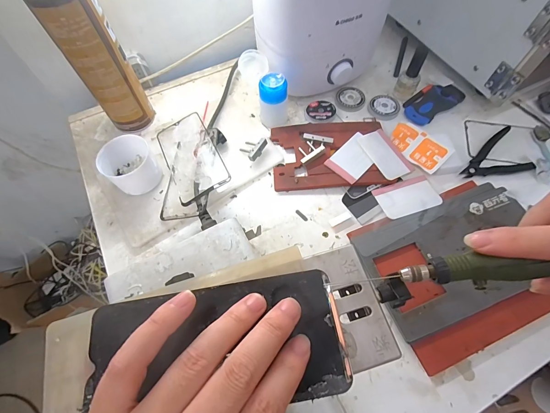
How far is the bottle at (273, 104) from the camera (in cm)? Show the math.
Edge pixels: (271, 72), (272, 128)
Actual size parallel to the image plane ≈ 8.2 cm
Apparent size = √((272 − 271)² + (128 − 72)²) = 56 px
Focal length ≈ 280 px
Depth = focal length × actual size ÷ apparent size = 280 × 8.2 ÷ 56 = 41.0 cm
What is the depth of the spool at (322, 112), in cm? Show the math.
Edge pixels: (305, 111), (336, 111)
Actual size parallel to the image plane ≈ 4.9 cm
Apparent size = 336 − 305 = 31 px
Depth = focal length × actual size ÷ apparent size = 280 × 4.9 ÷ 31 = 44.3 cm
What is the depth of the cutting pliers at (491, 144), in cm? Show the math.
Edge pixels: (459, 173), (535, 166)
Actual size parallel to the image plane ≈ 10.9 cm
Apparent size = √((535 − 459)² + (173 − 166)²) = 76 px
Depth = focal length × actual size ÷ apparent size = 280 × 10.9 ÷ 76 = 40.2 cm
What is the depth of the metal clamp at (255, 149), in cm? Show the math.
Edge pixels: (266, 138), (248, 157)
Actual size parallel to the image plane ≈ 3.9 cm
Apparent size = √((266 − 248)² + (157 − 138)²) = 26 px
Depth = focal length × actual size ÷ apparent size = 280 × 3.9 ÷ 26 = 42.0 cm
